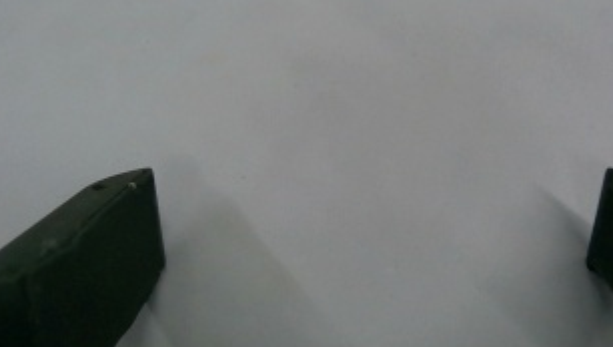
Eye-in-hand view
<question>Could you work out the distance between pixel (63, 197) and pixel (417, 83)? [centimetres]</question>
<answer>9.2 centimetres or so.</answer>
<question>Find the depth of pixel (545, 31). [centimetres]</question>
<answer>Maybe 11.9 centimetres.</answer>
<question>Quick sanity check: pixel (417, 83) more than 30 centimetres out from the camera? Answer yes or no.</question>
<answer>no</answer>
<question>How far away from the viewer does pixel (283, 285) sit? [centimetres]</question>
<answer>Somewhere near 9.5 centimetres.</answer>
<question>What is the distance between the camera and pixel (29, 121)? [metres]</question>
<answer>Close to 0.118 metres.</answer>
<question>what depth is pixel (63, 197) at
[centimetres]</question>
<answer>Pixel (63, 197) sits about 10.7 centimetres away.</answer>
